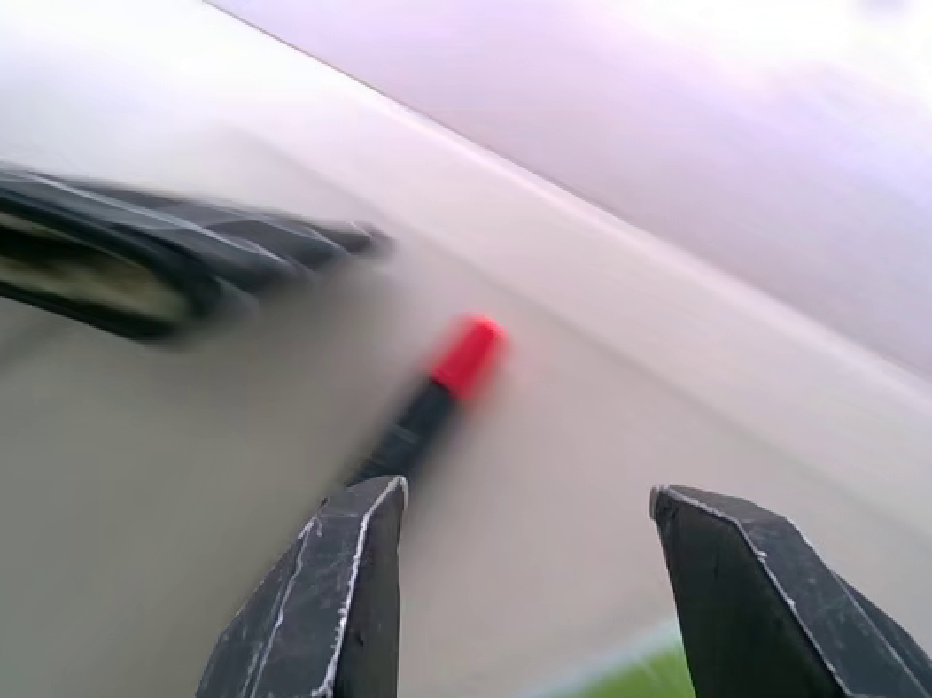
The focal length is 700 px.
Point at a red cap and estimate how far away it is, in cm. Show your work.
Pixel: (459, 371)
Edges: (452, 345), (487, 369)
Span in the image = √((487 − 452)² + (369 − 345)²) = 42 px
Real span ≈ 1.3 cm
Distance = focal length × real span / span in the image = 700 × 1.3 / 42 = 21.7 cm
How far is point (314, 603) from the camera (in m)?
0.066
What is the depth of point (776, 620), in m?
0.066
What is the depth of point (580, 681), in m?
0.172
